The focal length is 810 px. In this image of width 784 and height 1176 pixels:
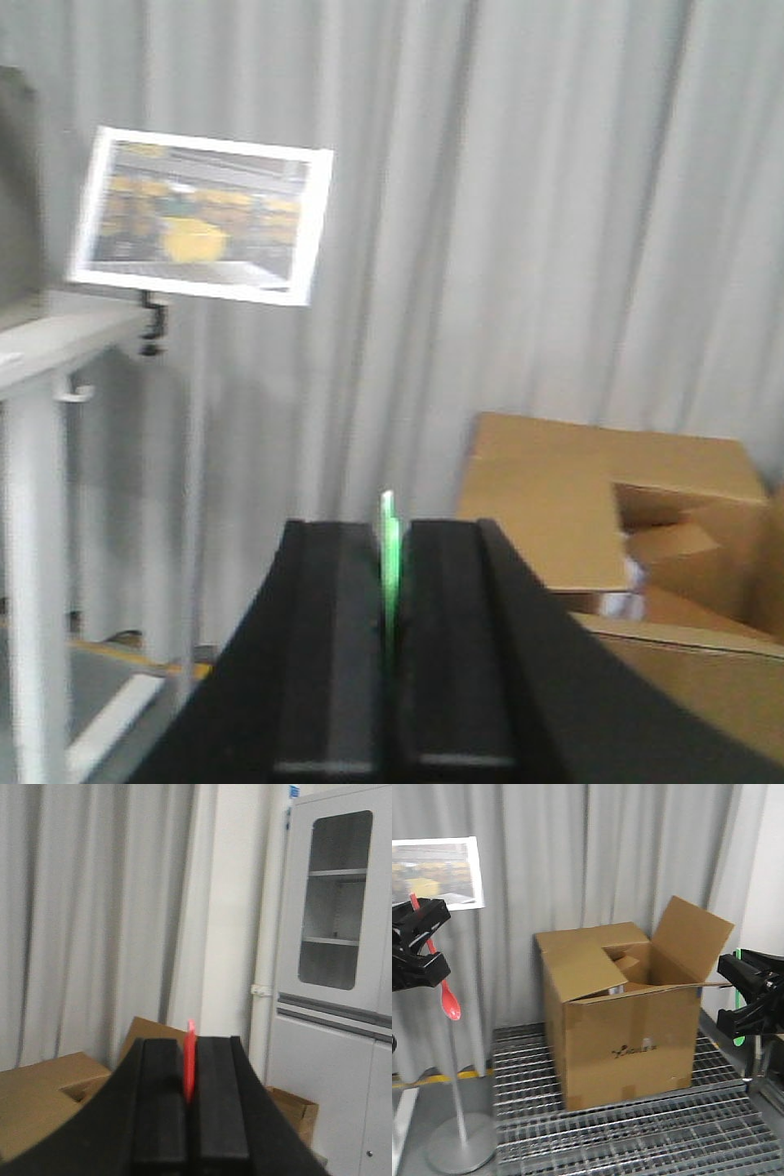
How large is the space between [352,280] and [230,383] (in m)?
0.312

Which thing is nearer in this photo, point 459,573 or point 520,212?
point 459,573

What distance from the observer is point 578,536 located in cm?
103.6

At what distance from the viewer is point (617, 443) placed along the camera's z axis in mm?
1427

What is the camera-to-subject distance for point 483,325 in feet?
4.779

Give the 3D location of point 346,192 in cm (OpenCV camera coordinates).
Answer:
(-8.0, -34.3, 137.3)

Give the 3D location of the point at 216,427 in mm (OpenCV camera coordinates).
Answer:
(-339, 68, 1561)

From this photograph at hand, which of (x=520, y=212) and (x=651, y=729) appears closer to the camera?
(x=651, y=729)

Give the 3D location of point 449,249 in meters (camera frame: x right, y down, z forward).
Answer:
(0.103, -0.253, 1.420)

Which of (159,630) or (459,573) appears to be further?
(159,630)

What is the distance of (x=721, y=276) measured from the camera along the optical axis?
4.477 ft

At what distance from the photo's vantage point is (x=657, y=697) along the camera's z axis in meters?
0.074

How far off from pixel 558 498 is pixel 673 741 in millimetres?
1115

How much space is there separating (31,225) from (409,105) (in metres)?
0.619

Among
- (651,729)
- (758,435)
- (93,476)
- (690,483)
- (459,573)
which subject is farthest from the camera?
(93,476)

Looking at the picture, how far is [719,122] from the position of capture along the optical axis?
4.249 ft

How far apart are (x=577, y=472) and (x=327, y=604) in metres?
1.190

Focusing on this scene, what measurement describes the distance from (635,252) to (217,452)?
85.7 cm

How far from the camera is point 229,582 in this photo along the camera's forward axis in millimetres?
1656

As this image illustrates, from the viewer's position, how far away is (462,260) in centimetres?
142.2

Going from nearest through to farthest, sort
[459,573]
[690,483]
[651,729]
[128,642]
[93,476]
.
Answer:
[651,729], [459,573], [690,483], [93,476], [128,642]

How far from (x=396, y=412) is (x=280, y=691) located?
4.836 feet

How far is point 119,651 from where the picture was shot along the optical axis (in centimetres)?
175.6
